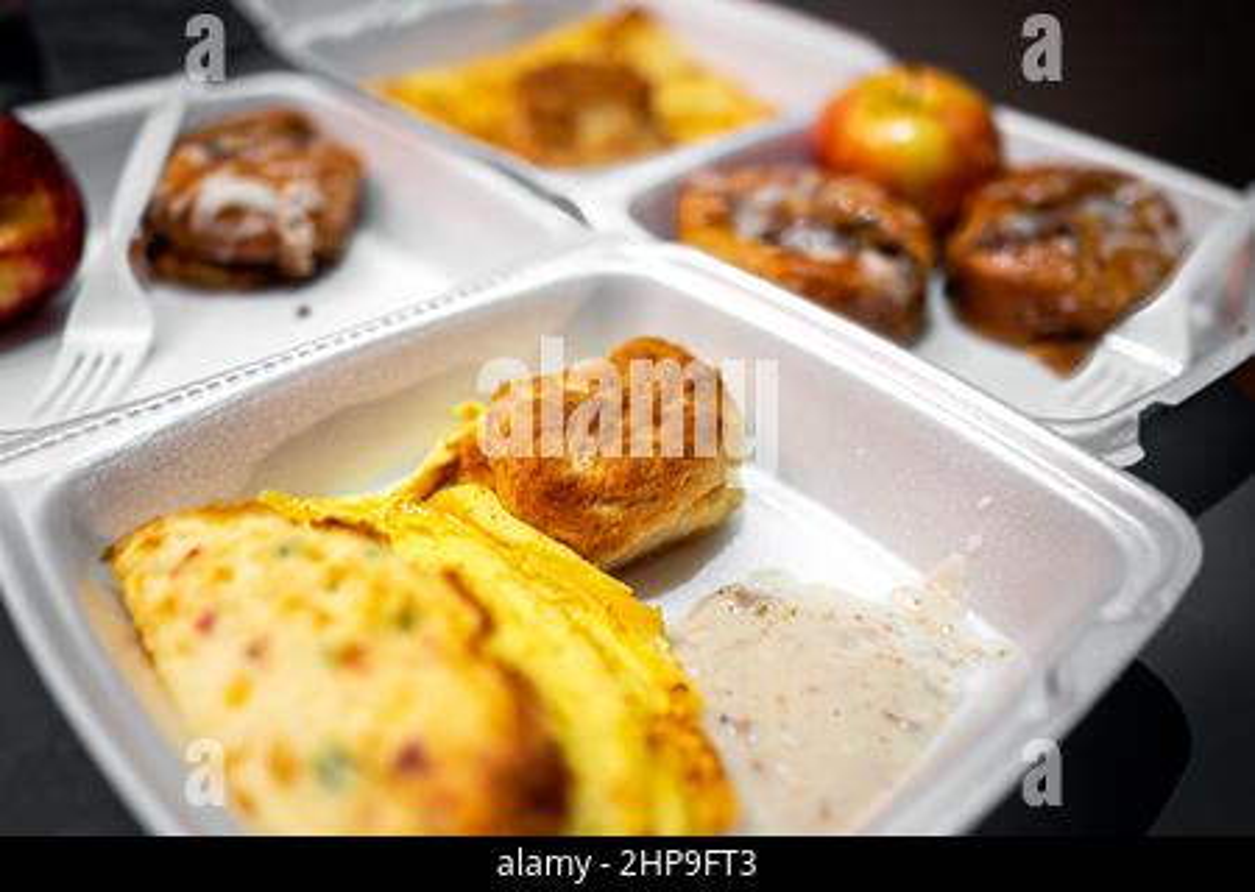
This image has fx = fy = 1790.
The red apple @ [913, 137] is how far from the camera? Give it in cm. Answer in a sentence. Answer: The red apple @ [913, 137] has a depth from the camera of 64.4 cm.
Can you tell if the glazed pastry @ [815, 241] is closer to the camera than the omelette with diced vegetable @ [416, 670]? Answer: nope
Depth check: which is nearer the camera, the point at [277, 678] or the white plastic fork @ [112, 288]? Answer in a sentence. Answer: In the comparison between the point at [277, 678] and the white plastic fork @ [112, 288], the closer to the camera is the point at [277, 678].
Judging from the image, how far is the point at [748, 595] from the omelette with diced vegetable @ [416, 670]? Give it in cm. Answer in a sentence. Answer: The estimated distance from the omelette with diced vegetable @ [416, 670] to the point at [748, 595] is 11.9 cm.
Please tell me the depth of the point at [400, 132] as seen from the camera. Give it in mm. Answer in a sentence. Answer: The camera is separated from the point at [400, 132] by 647 mm.
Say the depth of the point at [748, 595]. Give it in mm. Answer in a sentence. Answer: The distance between the lens and the point at [748, 595] is 490 mm.
